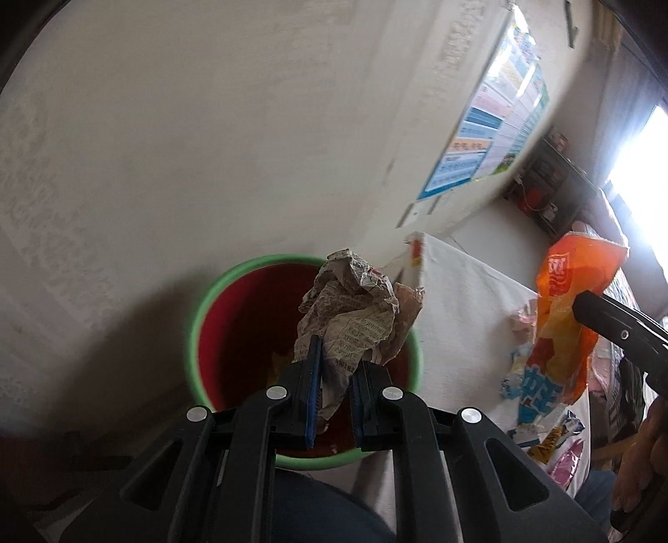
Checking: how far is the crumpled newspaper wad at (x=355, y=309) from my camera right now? 12.2 centimetres
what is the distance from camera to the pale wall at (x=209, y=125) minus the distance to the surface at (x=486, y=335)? -18.1 centimetres
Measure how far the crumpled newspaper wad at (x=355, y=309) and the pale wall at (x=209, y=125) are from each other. 19.1 centimetres
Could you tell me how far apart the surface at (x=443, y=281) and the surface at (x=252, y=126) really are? 34.6 centimetres
